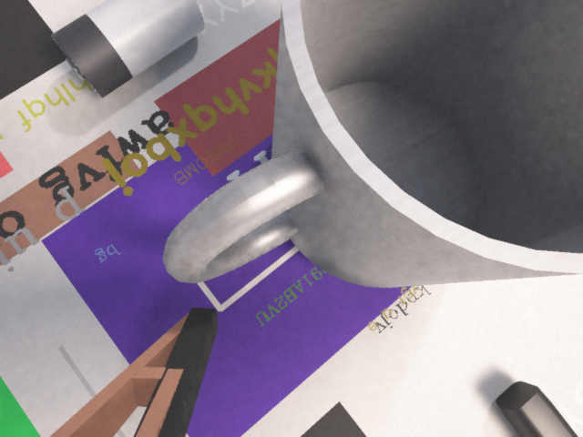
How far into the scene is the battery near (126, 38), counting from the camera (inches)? 5.6 inches
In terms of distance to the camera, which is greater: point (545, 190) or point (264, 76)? Point (264, 76)
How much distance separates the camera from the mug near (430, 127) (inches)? 6.5 inches
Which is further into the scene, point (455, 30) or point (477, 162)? Point (477, 162)
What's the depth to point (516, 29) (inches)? 4.6 inches
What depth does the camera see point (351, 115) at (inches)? 6.4 inches
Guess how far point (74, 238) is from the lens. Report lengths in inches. 5.9 inches
